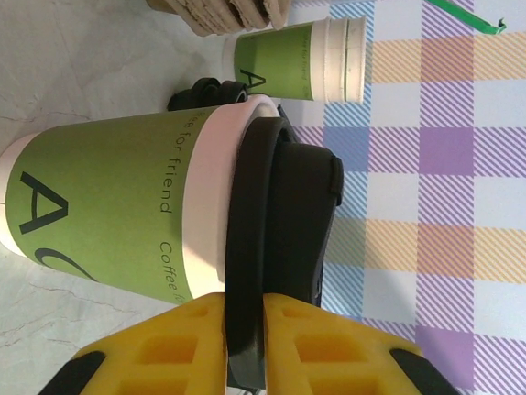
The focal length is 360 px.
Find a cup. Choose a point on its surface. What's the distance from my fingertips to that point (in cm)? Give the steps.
Where the fingertips would meet: at (244, 312), depth: about 9.3 cm
Cup: at (312, 60), depth: about 34.7 cm
Forward = object depth - fingertip depth = 34.7 - 9.3 = 25.4 cm
Right of the fingertips: about 6.8 cm
Down from the fingertips: about -14.6 cm
Straight-line distance = sqrt(forward^2 + right^2 + down^2) = sqrt(25.4^2 + 6.8^2 + (-14.6)^2) = 30.1 cm
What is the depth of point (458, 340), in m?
0.594
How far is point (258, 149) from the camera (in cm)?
10.1
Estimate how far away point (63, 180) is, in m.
0.129
